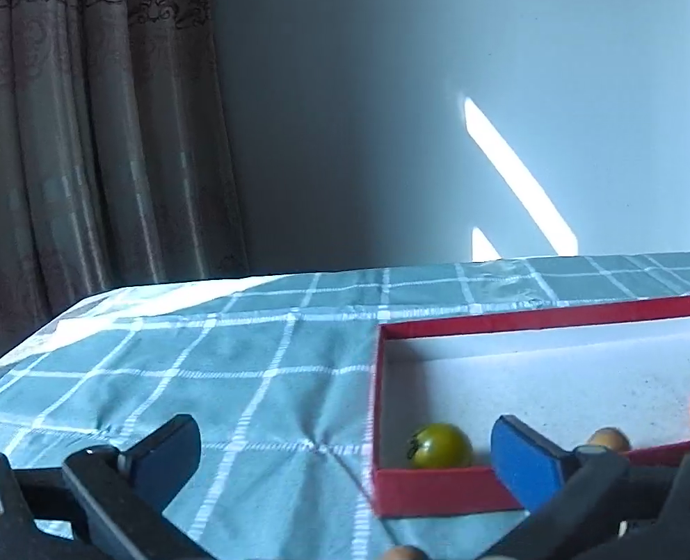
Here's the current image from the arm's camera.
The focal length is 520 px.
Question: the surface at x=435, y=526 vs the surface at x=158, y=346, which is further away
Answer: the surface at x=158, y=346

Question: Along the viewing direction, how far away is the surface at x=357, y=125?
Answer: The surface at x=357, y=125 sits about 46.9 inches away.

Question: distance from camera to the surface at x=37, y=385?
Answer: Somewhere near 16.6 inches.

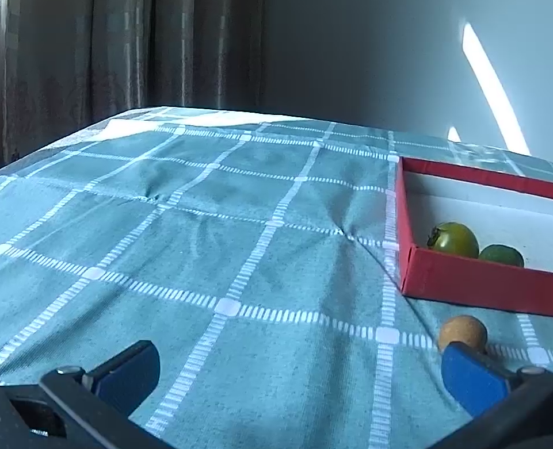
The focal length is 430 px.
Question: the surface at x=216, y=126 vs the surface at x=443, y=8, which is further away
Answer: the surface at x=443, y=8

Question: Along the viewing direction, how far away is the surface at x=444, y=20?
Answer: The surface at x=444, y=20 sits about 39.4 inches away.

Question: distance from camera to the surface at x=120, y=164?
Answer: Somewhere near 16.9 inches.

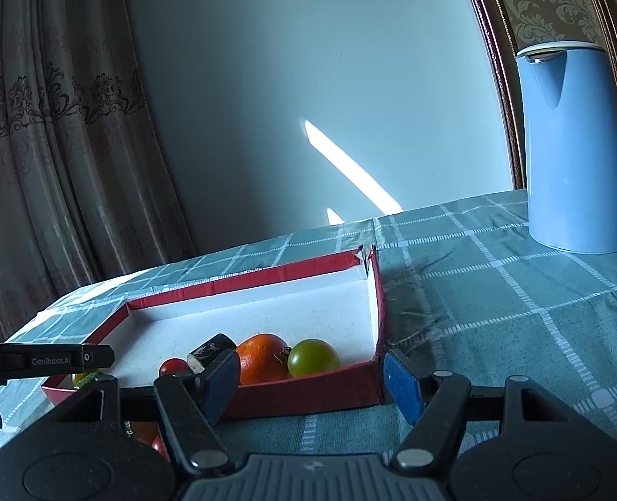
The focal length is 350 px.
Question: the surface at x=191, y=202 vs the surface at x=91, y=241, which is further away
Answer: the surface at x=191, y=202

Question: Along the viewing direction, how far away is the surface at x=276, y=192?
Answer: The surface at x=276, y=192 sits about 47.2 inches away.

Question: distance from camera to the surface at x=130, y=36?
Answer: Somewhere near 44.8 inches.

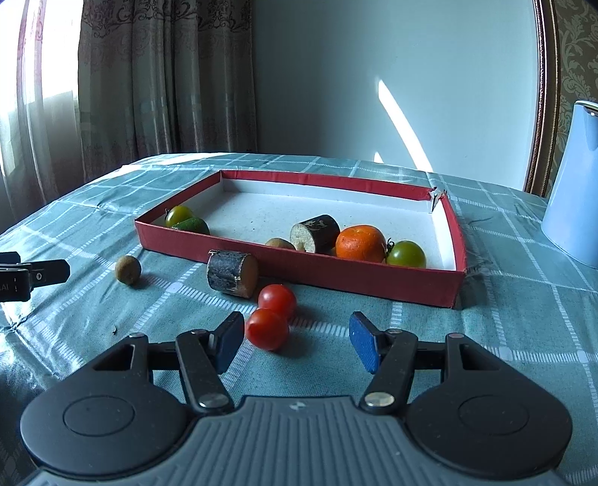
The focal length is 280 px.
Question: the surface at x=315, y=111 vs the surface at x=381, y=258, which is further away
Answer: the surface at x=315, y=111

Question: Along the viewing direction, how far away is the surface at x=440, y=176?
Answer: The surface at x=440, y=176 sits about 21.0 inches away.

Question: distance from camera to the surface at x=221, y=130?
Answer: Somewhere near 47.1 inches.

